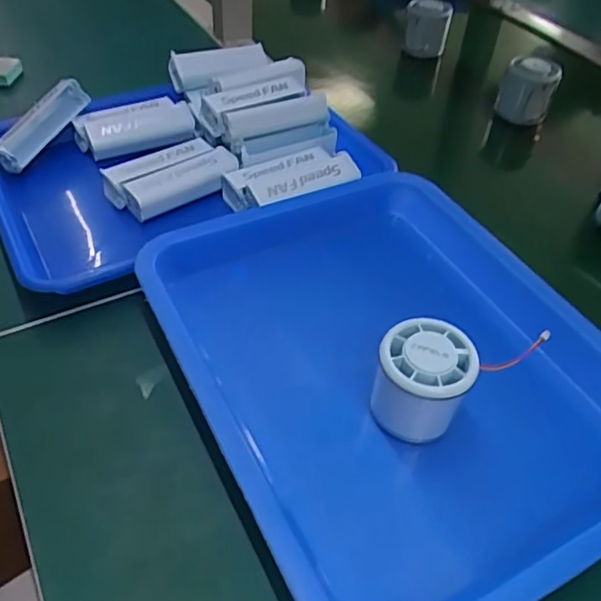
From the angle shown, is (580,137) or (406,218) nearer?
(406,218)

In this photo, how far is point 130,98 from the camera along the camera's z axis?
2.058 feet

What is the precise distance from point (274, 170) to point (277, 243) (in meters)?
0.08

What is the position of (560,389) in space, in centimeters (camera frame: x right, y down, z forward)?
(17.4, 6.0, 40.2)

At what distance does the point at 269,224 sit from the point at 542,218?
27.24 inches

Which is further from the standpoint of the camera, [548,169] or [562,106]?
[548,169]

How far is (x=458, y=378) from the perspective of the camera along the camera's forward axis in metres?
0.34

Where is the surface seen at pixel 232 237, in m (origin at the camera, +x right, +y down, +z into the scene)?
(-0.054, -0.050, 0.476)

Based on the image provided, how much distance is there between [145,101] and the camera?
24.05 inches

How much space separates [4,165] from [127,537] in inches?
14.92

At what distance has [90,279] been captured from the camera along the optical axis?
0.45 metres

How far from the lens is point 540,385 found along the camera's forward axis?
40.5 centimetres

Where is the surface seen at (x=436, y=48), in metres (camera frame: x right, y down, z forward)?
(0.177, -0.329, 0.784)

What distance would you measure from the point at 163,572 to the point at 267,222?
0.27 metres

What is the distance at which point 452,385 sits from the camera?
0.34m

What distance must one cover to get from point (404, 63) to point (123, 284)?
1.878ft

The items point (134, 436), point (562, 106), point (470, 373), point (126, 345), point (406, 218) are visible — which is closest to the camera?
point (470, 373)

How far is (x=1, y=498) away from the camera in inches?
26.80

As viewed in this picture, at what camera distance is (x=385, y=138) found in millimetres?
1002

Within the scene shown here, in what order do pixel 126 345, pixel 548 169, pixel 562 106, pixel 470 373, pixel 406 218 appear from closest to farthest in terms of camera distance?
pixel 470 373 < pixel 126 345 < pixel 406 218 < pixel 562 106 < pixel 548 169

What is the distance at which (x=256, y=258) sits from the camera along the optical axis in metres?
0.49

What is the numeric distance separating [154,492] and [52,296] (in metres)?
0.17
